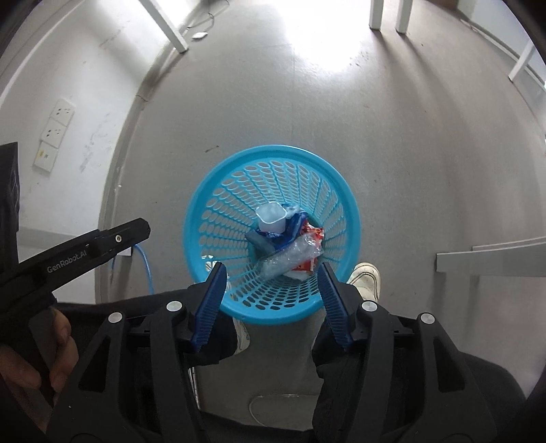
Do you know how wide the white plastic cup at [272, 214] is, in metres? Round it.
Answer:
0.07 metres
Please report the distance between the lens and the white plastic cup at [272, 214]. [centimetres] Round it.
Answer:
48 centimetres
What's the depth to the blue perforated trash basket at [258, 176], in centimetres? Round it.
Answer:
38 centimetres
